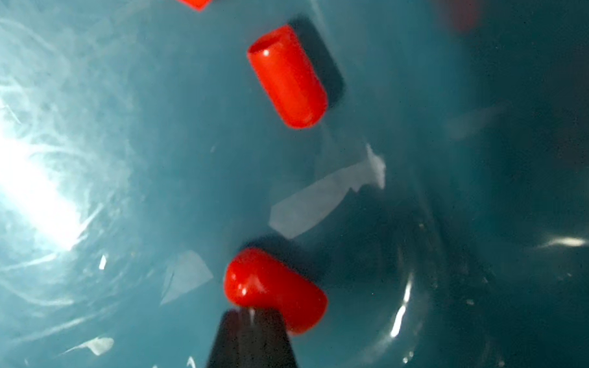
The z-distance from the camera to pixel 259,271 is 9.9 cm.
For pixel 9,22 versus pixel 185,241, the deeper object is pixel 185,241.
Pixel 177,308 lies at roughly 10.8 cm from the camera.
